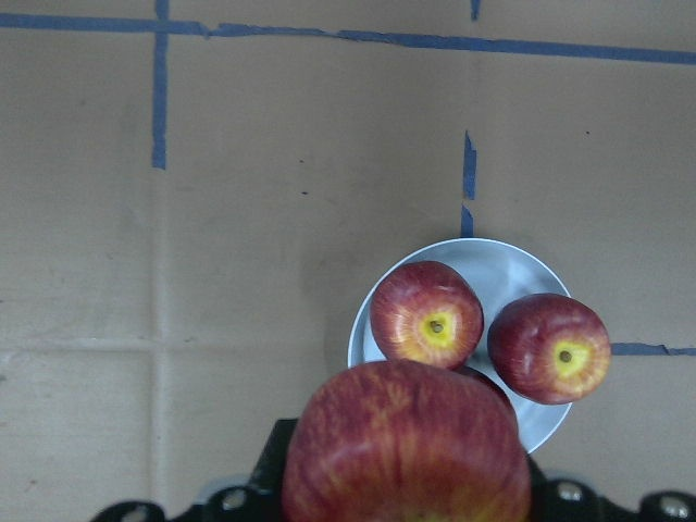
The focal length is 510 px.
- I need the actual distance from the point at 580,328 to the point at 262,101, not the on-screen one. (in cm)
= 27.5
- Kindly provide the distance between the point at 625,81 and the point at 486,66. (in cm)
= 11.3
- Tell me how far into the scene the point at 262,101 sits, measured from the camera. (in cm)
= 37.6
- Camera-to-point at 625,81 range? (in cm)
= 39.7
